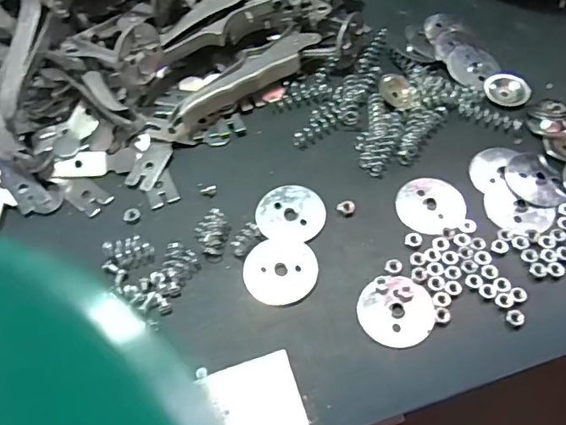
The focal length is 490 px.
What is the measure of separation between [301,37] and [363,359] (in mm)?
259

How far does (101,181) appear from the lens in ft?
1.22

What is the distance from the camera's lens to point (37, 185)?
368 millimetres

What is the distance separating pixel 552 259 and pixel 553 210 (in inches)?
1.53

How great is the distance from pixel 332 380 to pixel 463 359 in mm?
80

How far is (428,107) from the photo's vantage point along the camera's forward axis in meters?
0.39

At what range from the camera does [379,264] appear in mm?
326

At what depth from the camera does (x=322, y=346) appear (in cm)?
30.2

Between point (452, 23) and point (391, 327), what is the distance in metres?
0.29

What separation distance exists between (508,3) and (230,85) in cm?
27.2

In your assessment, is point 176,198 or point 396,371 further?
point 176,198

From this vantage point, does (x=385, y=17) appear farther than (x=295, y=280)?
Yes

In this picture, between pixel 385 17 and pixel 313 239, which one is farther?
pixel 385 17

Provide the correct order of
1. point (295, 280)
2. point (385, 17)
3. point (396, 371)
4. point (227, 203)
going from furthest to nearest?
point (385, 17) > point (227, 203) > point (295, 280) > point (396, 371)

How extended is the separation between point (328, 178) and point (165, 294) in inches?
5.55

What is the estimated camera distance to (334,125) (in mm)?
390

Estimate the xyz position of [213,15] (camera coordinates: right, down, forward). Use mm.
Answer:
(-56, -158, 398)

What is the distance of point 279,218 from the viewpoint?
34.7cm

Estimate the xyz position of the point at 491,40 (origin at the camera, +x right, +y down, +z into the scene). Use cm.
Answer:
(18.6, -15.3, 43.6)

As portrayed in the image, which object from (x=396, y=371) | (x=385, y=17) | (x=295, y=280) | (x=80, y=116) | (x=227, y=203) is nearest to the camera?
(x=396, y=371)

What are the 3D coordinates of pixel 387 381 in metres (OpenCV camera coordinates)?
(0.062, 0.100, 0.292)

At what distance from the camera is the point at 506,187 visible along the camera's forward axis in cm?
35.0

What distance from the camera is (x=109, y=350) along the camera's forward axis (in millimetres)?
304
